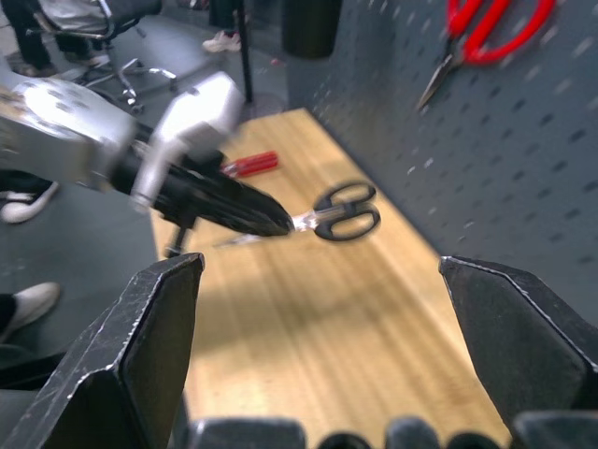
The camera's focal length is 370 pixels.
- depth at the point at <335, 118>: 0.569 m
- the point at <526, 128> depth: 0.283 m
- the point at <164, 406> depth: 0.071 m
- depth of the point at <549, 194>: 0.282 m
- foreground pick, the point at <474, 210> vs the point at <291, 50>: The point at <474, 210>
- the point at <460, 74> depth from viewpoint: 0.322 m
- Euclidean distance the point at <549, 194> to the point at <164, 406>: 0.313 m
